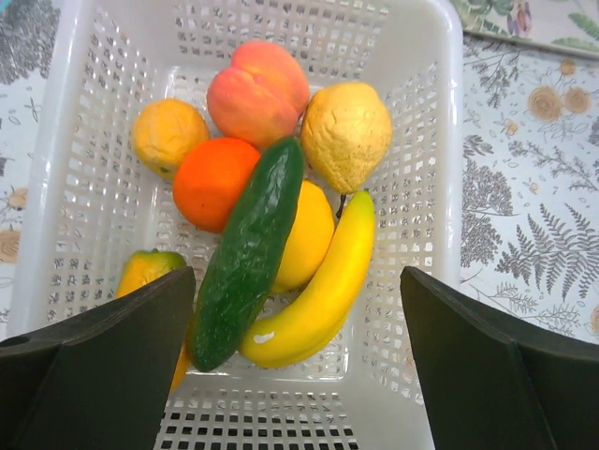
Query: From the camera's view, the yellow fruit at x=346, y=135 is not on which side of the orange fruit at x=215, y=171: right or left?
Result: left
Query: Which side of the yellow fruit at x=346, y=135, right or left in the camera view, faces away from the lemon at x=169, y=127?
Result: right
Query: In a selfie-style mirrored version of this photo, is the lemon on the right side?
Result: yes
